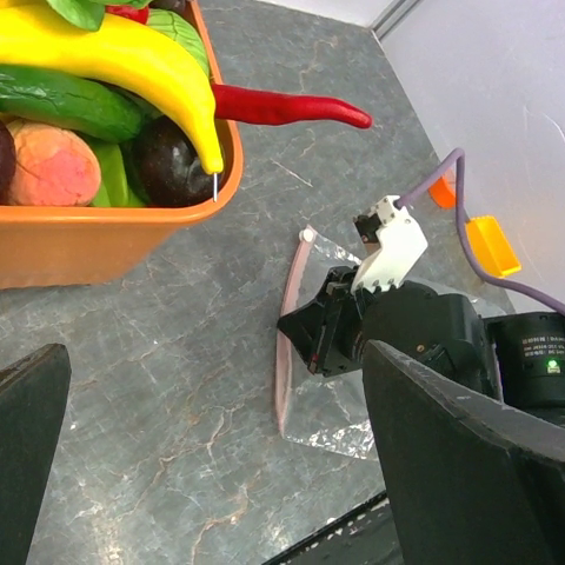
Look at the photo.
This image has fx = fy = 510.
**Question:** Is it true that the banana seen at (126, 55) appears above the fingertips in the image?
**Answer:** Yes.

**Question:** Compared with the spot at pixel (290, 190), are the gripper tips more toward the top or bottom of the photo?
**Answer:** The gripper tips are closer to the bottom edge than the spot at pixel (290, 190).

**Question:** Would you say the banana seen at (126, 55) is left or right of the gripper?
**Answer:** The banana seen at (126, 55)? left.

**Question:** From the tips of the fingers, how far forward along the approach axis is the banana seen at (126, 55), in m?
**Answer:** Still 0.194 metres.

